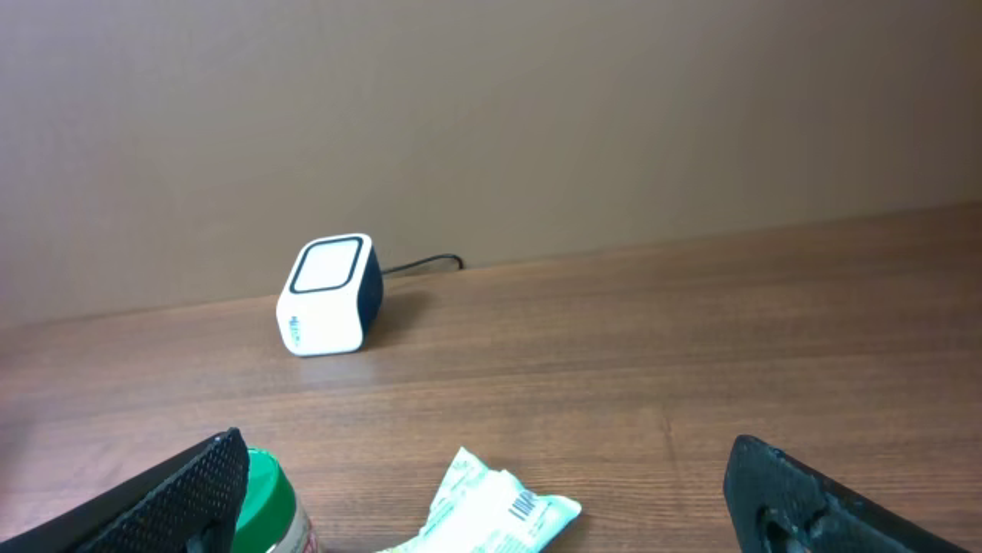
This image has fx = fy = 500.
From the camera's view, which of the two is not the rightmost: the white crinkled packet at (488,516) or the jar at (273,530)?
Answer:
the jar
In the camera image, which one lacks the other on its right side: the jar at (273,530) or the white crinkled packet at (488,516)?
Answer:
the white crinkled packet
